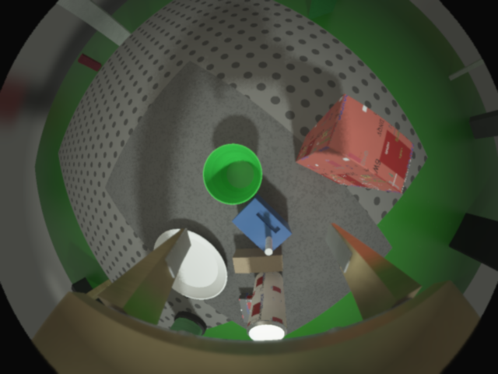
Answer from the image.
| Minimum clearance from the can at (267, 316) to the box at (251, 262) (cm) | 1.5 |
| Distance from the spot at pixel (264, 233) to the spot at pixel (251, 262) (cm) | 6.3 |
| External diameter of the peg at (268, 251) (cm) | 0.9 |
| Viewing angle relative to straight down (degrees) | 8 |
